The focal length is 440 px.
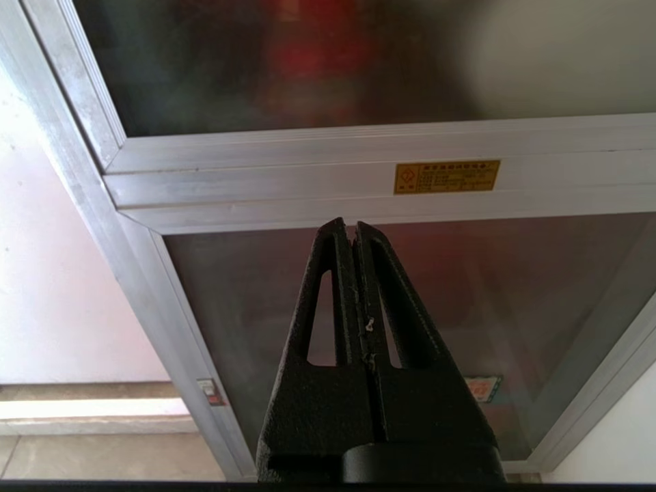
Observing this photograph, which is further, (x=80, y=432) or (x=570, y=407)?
(x=80, y=432)

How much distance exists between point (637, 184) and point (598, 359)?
0.311 m

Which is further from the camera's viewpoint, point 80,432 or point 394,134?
point 80,432

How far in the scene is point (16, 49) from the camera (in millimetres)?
310

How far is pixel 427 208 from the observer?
0.418 m

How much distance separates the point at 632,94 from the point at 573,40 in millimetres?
75

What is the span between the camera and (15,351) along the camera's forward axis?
97.7cm

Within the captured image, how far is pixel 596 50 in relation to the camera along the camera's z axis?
1.078 ft

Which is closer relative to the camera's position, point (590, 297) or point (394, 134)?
point (394, 134)

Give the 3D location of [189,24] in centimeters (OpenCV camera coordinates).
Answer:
(-9.8, -15.6, 30.7)

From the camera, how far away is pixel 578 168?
0.392 m

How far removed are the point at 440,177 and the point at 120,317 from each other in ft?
2.482

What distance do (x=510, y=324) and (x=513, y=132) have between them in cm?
27.5

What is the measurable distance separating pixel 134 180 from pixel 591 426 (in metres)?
0.797

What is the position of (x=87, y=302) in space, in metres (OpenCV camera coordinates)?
(-0.477, 0.111, 0.856)

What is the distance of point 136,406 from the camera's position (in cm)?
109.8

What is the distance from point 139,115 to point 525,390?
25.34 inches

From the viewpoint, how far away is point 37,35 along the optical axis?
30.8cm

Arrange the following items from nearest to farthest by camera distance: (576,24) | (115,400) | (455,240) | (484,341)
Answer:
(576,24) → (455,240) → (484,341) → (115,400)

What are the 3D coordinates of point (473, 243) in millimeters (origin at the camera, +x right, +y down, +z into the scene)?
(148, -3, 454)

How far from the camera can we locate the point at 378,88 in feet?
1.126

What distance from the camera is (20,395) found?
3.520 ft

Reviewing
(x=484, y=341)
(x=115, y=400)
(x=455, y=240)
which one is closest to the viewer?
(x=455, y=240)
